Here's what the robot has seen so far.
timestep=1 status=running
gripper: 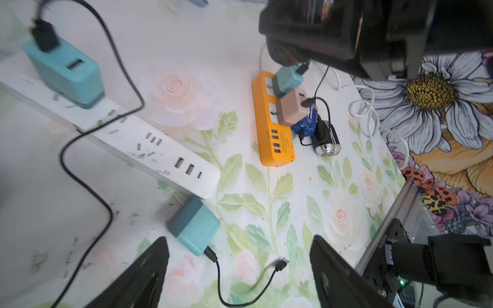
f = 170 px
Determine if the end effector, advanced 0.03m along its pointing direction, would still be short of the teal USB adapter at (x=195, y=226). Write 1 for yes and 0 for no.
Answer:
1
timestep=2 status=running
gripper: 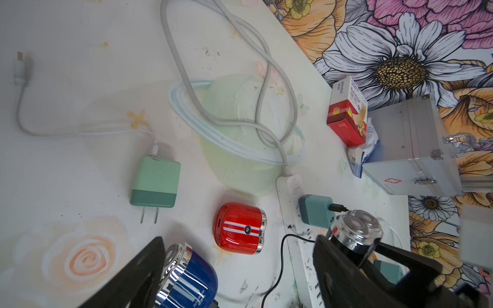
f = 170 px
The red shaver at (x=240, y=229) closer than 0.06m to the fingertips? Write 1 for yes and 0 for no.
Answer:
0
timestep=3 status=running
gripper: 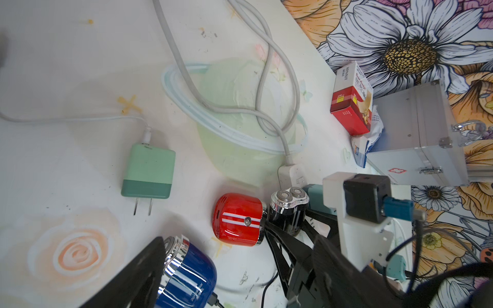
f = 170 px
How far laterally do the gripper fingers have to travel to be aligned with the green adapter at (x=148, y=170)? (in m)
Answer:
0.086m left
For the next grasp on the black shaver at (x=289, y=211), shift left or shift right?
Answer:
right
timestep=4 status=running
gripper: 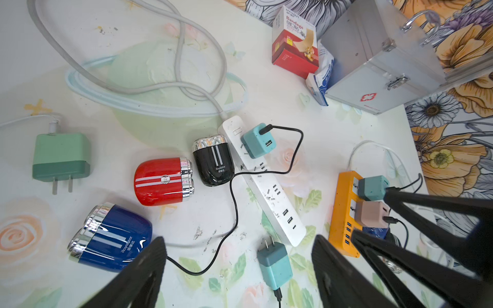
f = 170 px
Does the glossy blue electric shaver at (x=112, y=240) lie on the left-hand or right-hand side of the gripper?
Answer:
left
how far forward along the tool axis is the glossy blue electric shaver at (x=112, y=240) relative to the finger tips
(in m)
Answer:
0.058m
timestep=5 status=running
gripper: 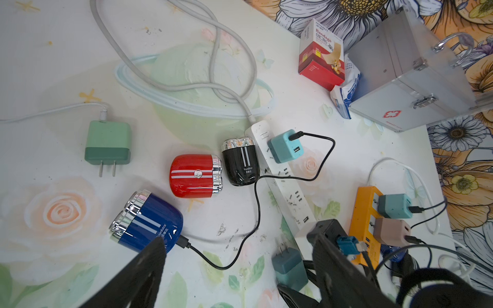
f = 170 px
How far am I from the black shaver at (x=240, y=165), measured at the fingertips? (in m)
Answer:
0.167m
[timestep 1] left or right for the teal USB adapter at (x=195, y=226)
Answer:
left
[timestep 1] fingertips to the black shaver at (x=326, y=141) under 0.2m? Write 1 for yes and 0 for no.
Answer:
0
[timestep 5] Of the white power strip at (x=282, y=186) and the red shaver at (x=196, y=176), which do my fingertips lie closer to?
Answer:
the red shaver
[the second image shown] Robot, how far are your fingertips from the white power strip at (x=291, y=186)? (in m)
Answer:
0.208m
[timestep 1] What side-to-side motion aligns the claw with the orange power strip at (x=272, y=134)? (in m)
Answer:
0.051m right
